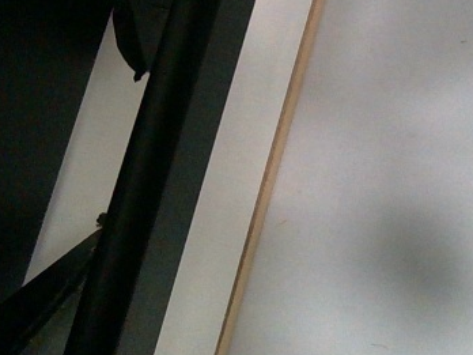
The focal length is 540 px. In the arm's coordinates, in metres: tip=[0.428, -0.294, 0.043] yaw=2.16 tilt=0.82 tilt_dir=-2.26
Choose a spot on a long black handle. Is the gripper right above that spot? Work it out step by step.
Long black handle: pixel (180, 124)
Spot straight below the gripper: (393, 246)
Error right in the picture: about -0.011 m
Error up in the picture: about 0.010 m
Picture right, in the arm's axes = (cos(yaw), sin(yaw)) = (cos(2.16), sin(2.16)) = (-0.556, 0.831)
Picture up, in the arm's axes = (-sin(yaw), cos(yaw)) = (-0.831, -0.556)
Move = error right * picture right + error up * picture up = -0.011 * (-0.556, 0.831) + 0.010 * (-0.831, -0.556) = (-0.002, -0.015) m
Goal = tip + move = (0.428, -0.294) + (-0.002, -0.015) = (0.426, -0.309) m
Distance to move = sqrt((-0.002)^2 + (-0.015)^2) = 0.015 m
Lined up (within 0.02 m)? 0.015 < 0.02, so yes
